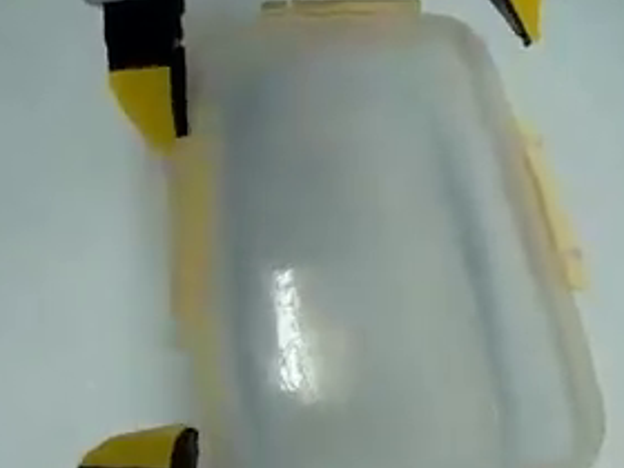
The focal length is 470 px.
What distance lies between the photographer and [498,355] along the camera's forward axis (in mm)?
186

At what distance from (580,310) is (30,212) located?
0.275m

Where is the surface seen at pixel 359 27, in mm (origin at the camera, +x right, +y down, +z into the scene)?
(25, -121, 257)

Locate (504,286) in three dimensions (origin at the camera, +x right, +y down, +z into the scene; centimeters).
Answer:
(8.5, 2.4, 19.7)

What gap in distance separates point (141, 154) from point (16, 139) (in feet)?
0.282

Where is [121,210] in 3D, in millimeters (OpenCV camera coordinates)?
(-91, -10, 211)

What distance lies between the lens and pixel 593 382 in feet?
0.589

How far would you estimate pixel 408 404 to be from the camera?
178 millimetres

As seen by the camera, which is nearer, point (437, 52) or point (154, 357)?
point (154, 357)

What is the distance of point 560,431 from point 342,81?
20.4 centimetres

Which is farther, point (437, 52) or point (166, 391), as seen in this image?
point (437, 52)

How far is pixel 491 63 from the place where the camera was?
9.89 inches

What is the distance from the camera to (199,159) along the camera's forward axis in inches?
8.68

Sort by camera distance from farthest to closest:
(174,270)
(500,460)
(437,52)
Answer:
(437,52)
(174,270)
(500,460)

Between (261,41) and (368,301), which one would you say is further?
(261,41)

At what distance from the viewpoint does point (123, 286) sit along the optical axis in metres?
0.197

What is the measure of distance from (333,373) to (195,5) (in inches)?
9.03

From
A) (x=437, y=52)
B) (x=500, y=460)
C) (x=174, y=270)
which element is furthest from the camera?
(x=437, y=52)

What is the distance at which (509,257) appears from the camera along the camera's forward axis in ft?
0.664

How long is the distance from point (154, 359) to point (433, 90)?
19.2 centimetres

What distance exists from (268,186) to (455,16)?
0.168 meters

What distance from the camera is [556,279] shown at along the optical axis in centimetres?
19.9

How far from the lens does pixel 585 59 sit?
10.25 inches
